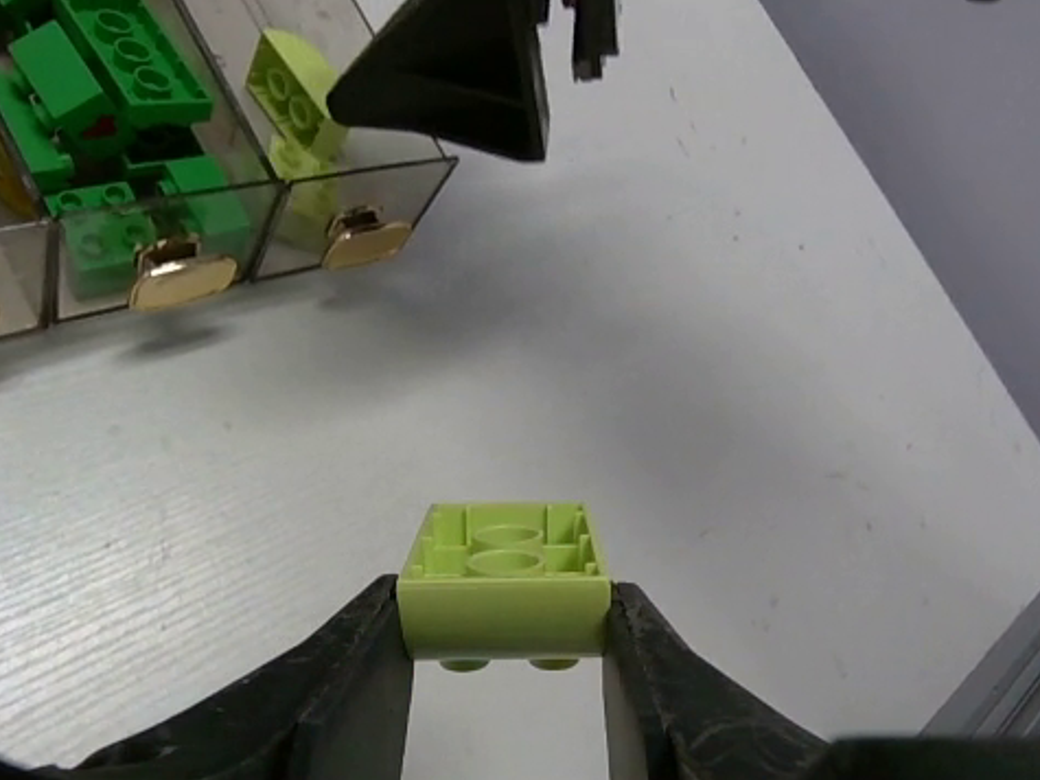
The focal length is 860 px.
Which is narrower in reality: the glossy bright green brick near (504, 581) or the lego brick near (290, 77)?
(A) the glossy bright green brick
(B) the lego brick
A
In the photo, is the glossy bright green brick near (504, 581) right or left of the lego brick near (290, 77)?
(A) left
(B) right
B
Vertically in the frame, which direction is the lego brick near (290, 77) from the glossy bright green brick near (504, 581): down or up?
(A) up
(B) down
A
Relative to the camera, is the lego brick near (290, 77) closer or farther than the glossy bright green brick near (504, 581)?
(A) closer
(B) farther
B
